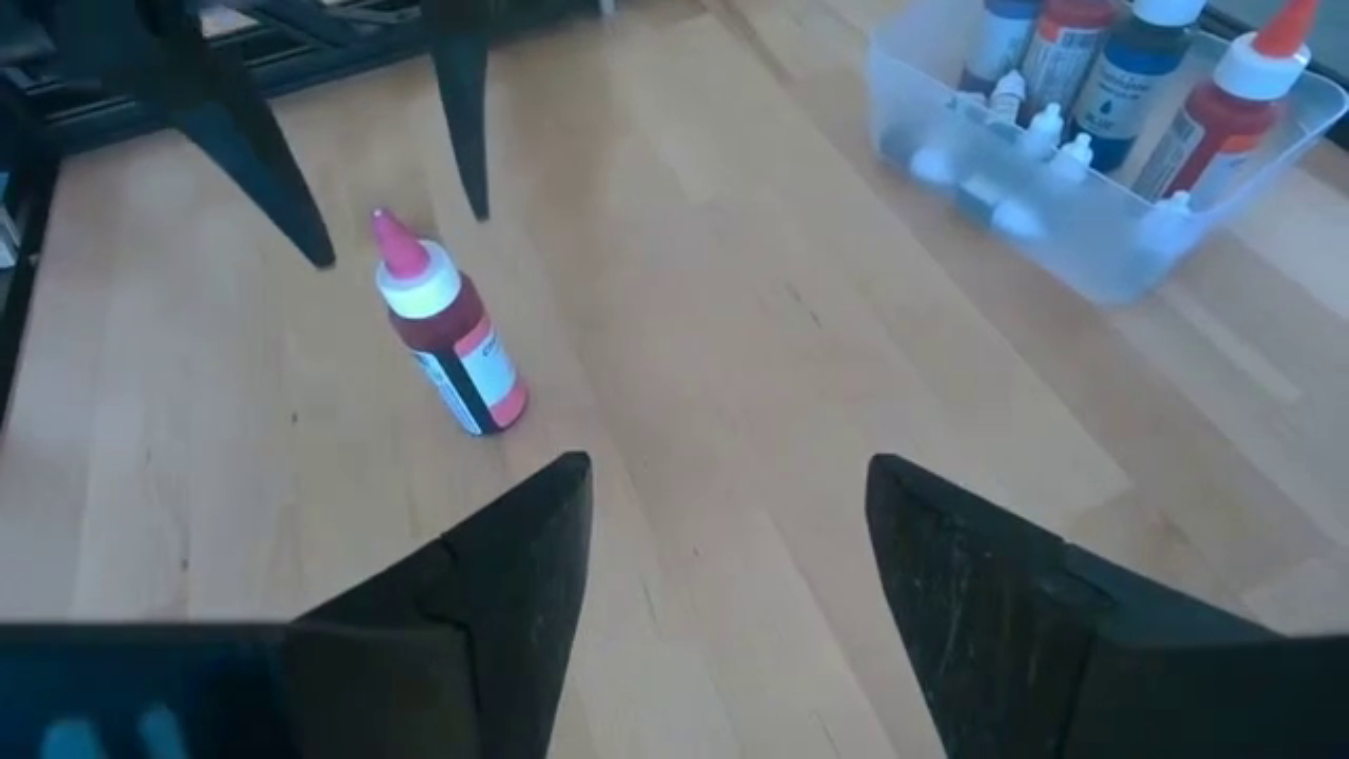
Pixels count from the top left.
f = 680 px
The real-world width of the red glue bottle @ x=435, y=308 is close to 3.2 cm.
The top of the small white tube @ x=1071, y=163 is 6.7 cm above the work surface.
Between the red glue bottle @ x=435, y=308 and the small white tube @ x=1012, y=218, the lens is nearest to the red glue bottle.
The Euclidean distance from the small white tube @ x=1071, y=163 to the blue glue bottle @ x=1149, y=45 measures 9.3 cm.
